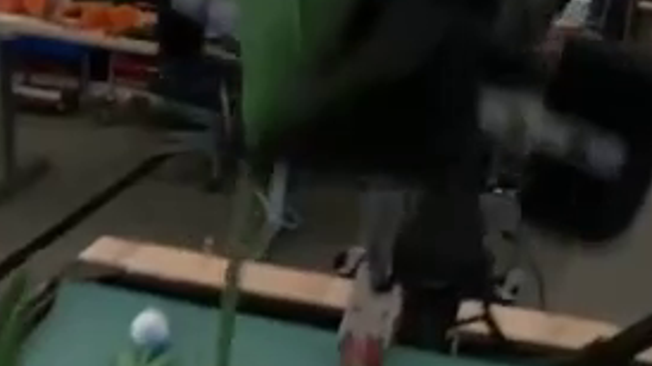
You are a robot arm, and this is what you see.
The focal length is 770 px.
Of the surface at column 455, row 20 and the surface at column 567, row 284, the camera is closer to the surface at column 455, row 20.
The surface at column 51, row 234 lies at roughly 3.02 m from the camera.
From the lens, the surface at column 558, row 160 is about 0.22 m away.
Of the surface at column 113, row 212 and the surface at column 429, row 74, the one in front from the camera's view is the surface at column 429, row 74.
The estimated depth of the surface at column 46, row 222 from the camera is 3.11 m.
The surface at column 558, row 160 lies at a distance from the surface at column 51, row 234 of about 3.03 m.
